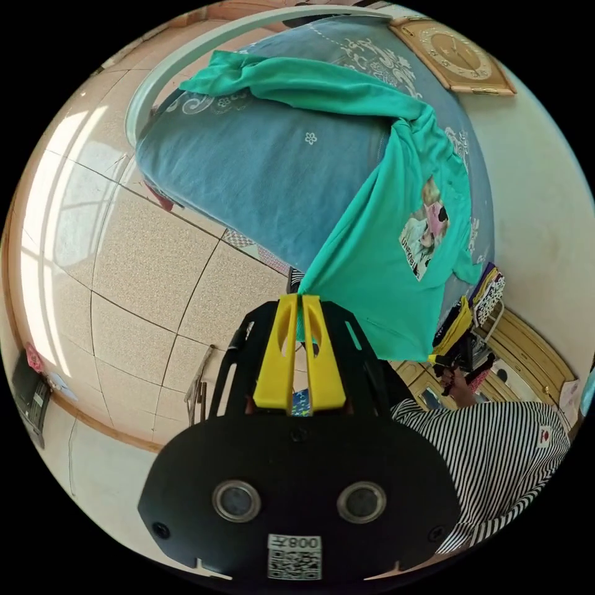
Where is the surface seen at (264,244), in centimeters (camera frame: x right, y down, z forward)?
(-7.1, -11.9, 33.6)

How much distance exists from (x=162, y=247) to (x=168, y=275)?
16.0 cm

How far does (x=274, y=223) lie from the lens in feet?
1.007

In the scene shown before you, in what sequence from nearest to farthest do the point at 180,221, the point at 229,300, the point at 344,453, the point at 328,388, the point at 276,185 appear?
1. the point at 344,453
2. the point at 328,388
3. the point at 276,185
4. the point at 180,221
5. the point at 229,300

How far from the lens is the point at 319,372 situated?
0.240ft

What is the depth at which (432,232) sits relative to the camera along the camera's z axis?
1.560ft

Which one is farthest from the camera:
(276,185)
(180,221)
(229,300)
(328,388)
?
(229,300)

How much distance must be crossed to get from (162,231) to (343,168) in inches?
34.91

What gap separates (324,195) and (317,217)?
0.048 meters

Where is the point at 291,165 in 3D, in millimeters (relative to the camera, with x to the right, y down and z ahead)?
(-16, -250, 259)

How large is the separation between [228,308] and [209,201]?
85.1cm

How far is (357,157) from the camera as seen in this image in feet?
0.941

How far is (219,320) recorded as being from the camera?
1.045 metres

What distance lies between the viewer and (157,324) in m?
0.904

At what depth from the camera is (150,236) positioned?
0.659 metres

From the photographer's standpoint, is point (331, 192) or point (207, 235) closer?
point (331, 192)

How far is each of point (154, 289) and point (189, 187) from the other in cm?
88.1

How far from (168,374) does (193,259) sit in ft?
3.400

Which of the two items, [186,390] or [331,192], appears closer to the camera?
[331,192]

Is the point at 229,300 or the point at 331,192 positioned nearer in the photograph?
the point at 331,192

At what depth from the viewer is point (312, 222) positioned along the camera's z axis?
0.328 m

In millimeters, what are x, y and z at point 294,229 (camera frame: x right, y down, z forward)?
(-12, -146, 324)

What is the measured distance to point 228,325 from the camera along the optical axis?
108.3 cm
